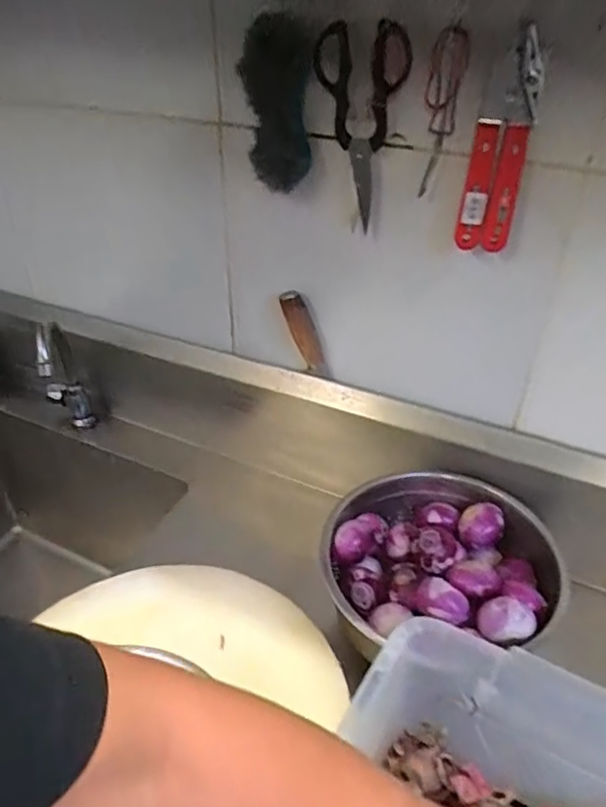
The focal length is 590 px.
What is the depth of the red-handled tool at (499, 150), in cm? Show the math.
Edges: (530, 20), (476, 247)
Real size across the line of sight ~ 21.9 cm
Apparent size = sqrt((530 - 476)**2 + (247 - 20)**2) = 233 px
Distance from the camera = focal length * real size / apparent size = 590 * 21.9 / 233 = 55.5 cm
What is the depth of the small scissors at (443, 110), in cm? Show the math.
Edges: (451, 24), (422, 196)
Real size across the line of sight ~ 17.1 cm
Apparent size = sqrt((451 - 422)**2 + (196 - 24)**2) = 174 px
Distance from the camera = focal length * real size / apparent size = 590 * 17.1 / 174 = 58.0 cm
